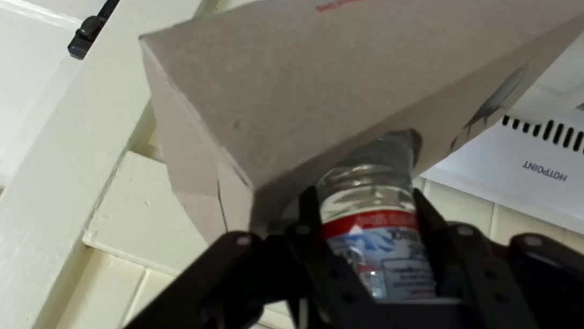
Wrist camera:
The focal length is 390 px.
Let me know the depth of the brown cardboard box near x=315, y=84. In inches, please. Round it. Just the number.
6
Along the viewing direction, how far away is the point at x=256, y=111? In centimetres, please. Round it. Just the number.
14
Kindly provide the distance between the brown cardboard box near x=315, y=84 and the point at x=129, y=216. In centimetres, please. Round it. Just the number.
30
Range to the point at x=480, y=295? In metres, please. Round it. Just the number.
0.09
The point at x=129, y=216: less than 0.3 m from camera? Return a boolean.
false
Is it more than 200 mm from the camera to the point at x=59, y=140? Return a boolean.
true
